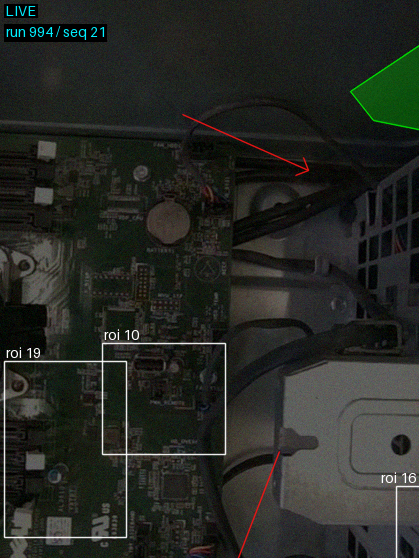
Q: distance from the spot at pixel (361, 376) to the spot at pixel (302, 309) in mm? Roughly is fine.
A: 99 mm
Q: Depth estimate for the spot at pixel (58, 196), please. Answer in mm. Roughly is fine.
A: 216 mm
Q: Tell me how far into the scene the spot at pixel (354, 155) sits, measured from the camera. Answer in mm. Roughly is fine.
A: 223 mm
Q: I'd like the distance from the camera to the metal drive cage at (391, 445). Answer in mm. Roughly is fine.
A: 133 mm
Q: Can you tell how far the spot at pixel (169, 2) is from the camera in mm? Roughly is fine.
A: 130 mm
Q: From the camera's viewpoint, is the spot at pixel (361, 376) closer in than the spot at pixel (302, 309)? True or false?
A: True
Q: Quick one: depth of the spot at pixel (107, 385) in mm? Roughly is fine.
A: 210 mm
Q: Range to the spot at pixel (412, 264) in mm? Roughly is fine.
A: 171 mm
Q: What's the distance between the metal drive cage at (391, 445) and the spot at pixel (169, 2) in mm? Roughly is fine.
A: 142 mm
